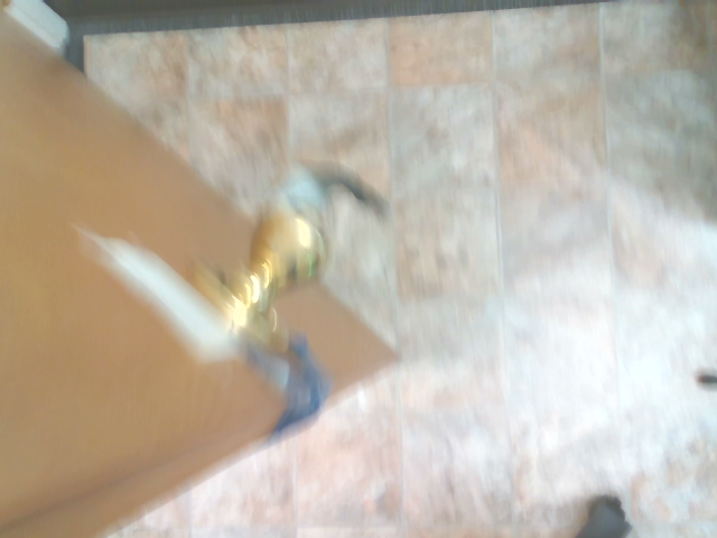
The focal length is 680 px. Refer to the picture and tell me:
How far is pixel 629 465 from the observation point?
1.178 meters

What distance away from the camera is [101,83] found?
4.387 ft

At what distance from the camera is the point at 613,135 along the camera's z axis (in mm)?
1242

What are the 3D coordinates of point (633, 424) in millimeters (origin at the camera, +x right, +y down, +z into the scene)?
(473, 277, 1185)

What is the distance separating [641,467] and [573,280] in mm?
339

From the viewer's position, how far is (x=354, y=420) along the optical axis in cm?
122.3

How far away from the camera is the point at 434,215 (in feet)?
4.111

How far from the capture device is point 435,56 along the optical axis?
4.219 ft

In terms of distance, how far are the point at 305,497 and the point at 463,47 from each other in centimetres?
87.5

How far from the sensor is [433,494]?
119.7cm

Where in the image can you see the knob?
[280,252]

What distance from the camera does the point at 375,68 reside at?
129.3 cm

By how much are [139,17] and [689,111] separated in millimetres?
1052

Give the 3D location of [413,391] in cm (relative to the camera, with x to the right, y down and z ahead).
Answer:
(9.7, 22.9, 122.0)

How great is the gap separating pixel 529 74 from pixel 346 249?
1.538 feet
